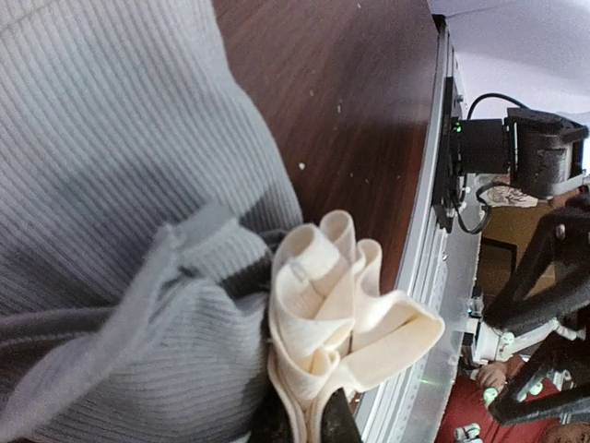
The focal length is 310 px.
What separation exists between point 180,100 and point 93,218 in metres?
0.032

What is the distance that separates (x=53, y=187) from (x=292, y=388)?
0.228 ft

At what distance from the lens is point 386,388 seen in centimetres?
21.6

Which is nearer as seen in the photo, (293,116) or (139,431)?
(139,431)

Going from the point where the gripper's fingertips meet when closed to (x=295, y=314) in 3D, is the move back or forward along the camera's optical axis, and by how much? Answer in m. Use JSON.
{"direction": "back", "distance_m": 0.017}

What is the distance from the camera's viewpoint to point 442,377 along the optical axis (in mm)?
445

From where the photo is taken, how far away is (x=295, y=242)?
0.085m

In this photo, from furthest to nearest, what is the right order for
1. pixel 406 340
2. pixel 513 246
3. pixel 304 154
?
pixel 513 246
pixel 304 154
pixel 406 340

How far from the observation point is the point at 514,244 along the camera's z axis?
4.856 feet

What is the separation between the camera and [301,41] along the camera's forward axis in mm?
108

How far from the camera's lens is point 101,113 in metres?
0.050

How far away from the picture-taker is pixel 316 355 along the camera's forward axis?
76mm

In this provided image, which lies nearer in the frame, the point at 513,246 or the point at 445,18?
the point at 445,18

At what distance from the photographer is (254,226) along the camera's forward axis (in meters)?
0.087

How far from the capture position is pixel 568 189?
0.235 metres

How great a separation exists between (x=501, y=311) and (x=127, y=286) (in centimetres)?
12.4

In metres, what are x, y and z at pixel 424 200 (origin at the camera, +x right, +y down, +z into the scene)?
(0.105, -0.026, 0.256)

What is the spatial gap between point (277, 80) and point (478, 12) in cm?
45.9

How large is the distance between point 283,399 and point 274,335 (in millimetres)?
17

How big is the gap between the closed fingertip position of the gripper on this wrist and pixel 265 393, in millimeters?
24

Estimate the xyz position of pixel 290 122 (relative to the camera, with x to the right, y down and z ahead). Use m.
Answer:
(-0.005, -0.039, 0.106)

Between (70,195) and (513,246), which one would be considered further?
(513,246)

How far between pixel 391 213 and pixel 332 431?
14.7 centimetres

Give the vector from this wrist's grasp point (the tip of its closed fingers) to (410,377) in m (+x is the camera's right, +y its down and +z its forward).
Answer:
(0.099, 0.085, 0.163)

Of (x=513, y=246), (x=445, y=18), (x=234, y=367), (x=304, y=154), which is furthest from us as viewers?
(x=513, y=246)

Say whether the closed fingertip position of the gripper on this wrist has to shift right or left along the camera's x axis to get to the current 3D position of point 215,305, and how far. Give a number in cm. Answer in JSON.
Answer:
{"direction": "left", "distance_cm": 2.0}

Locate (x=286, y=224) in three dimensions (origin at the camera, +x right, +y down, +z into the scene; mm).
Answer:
(-6, -2, 99)
